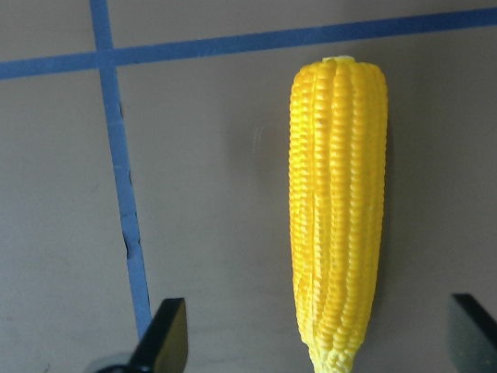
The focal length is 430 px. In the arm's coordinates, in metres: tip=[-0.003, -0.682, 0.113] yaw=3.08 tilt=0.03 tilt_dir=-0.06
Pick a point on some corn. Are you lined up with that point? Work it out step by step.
Corn: pixel (338, 100)
Spot straight below the gripper: (307, 253)
Error right in the image ~ 0.014 m
Error up in the image ~ 0.077 m
Image right, in the arm's axes = (cos(yaw), sin(yaw)) = (cos(3.08), sin(3.08)) = (-0.998, 0.062)
Image up, in the arm's axes = (-sin(yaw), cos(yaw)) = (-0.062, -0.998)
Move = error right * image right + error up * image up = 0.014 * (-0.998, 0.062) + 0.077 * (-0.062, -0.998) = (-0.019, -0.076) m
Target = tip + move = (-0.003, -0.682) + (-0.019, -0.076) = (-0.022, -0.758) m
Length of the move = sqrt((-0.019)**2 + (-0.076)**2) = 0.078 m
Lined up (within 0.02 m)? 0.078 >= 0.02, so no
